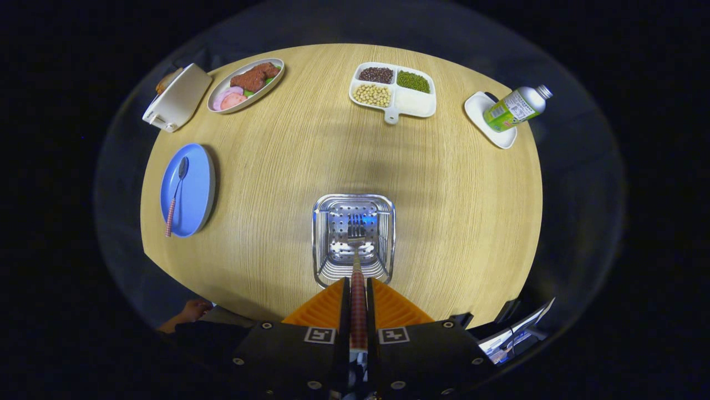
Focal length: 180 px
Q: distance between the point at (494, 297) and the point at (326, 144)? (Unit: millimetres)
476 mm
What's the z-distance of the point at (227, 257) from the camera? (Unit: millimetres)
257 mm
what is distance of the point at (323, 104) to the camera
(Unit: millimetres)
267 mm
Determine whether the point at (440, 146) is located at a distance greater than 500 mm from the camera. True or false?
false
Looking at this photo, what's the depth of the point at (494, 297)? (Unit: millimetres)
259 mm
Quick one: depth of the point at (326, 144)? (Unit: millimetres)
264 mm
